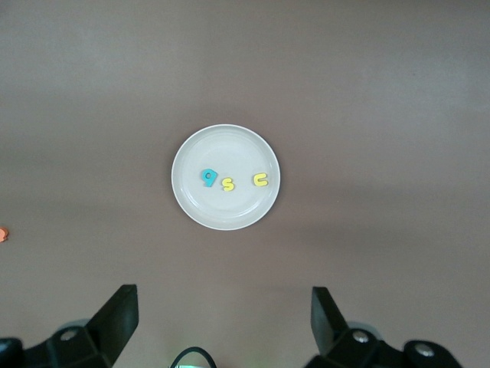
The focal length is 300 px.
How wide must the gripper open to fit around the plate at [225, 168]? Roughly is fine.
8 inches.

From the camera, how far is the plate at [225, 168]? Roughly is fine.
22 inches.

